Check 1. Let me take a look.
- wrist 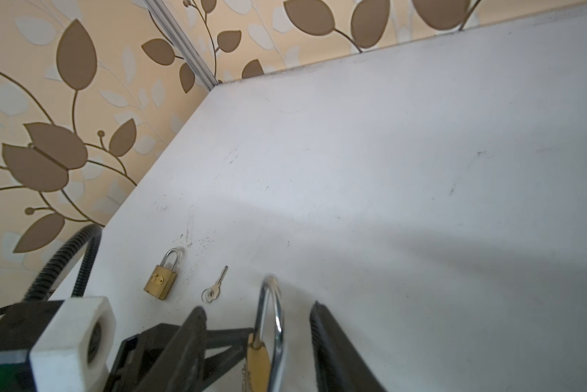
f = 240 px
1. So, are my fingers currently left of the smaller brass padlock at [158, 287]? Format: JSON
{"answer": false}
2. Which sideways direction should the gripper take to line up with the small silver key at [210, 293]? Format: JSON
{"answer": "left"}
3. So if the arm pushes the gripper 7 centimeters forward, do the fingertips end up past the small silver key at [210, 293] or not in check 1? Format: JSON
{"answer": false}
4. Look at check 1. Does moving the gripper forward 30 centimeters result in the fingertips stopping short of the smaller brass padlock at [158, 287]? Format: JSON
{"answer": false}
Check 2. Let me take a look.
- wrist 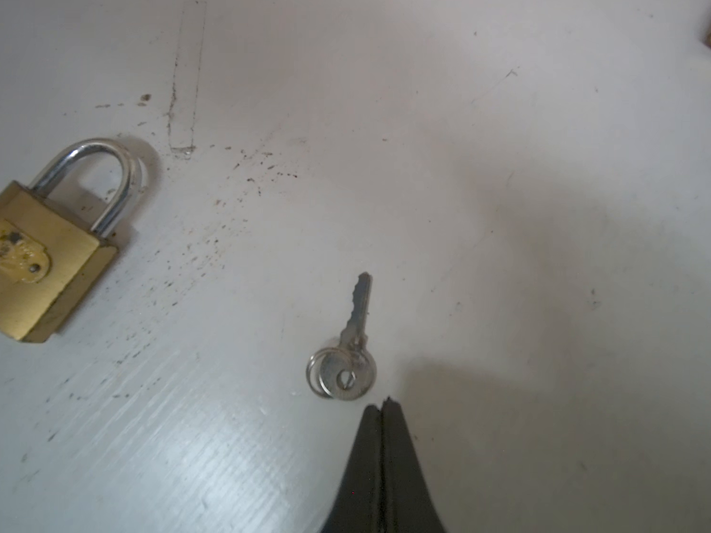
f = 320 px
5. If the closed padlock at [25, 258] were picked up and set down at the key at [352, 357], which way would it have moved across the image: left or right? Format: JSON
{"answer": "right"}
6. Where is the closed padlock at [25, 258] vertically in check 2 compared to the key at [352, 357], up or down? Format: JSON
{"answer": "up"}
